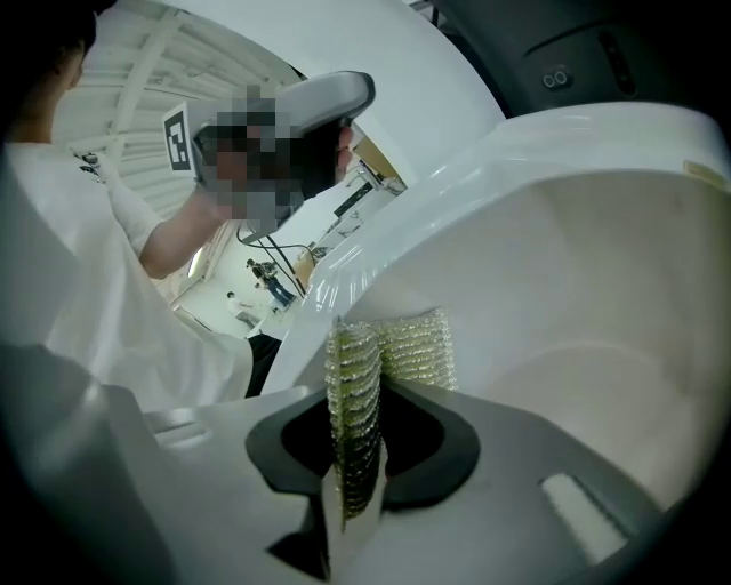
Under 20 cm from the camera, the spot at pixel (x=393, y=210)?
Nope
